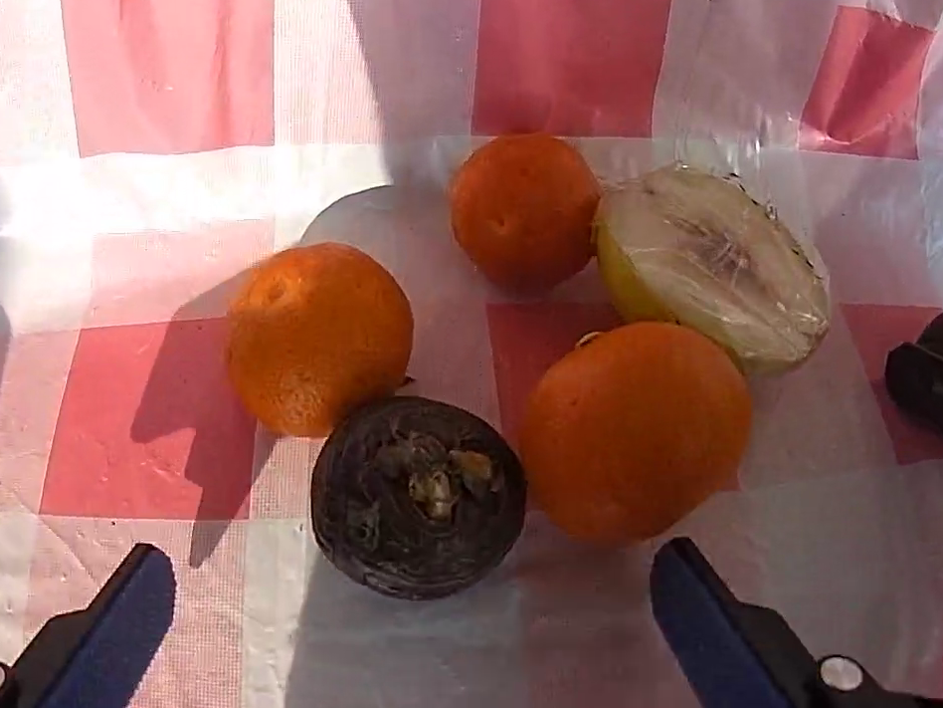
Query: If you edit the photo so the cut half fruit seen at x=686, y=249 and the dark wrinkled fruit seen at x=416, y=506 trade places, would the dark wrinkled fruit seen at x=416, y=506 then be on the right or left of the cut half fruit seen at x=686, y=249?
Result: right
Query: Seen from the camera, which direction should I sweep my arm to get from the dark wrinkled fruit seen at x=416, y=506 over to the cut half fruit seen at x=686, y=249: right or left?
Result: right
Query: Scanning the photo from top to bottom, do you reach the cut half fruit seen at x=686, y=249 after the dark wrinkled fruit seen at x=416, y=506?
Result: no
